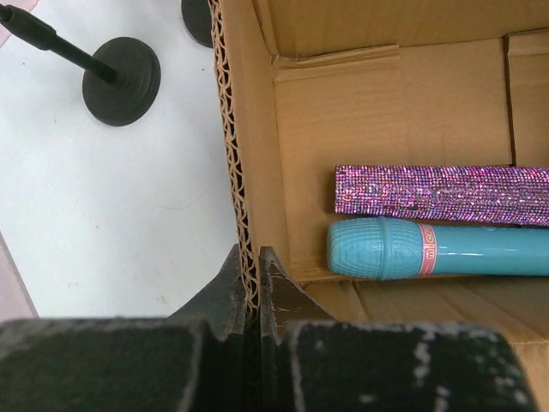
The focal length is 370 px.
Query: camera to the light blue mic located at (477,251) distance pls
I need it in m. Digits only.
Result: 0.255
Query: Please determine how far apart the purple glitter mic located at (477,196) and the spot at (39,177) are. I need it in m. Digits only.
Result: 0.514
Query: At what distance from the camera does the purple glitter mic located at (477,196) appear (m)? Digits only.
Result: 0.263
Query: the camera and the spot at (391,272) less than 0.6 m apart?
Result: yes
Query: Is the spot at (39,177) nearer to the point the photo was taken from than the spot at (311,166)?
Result: no
Query: Please determine how far apart the light blue mic located at (477,251) and the spot at (518,33) are. I need it in m. Digits only.
Result: 0.181
Query: In three-dimensional space, how far apart are the spot at (402,317) and the spot at (311,166) (m)? Digits only.
Result: 0.135
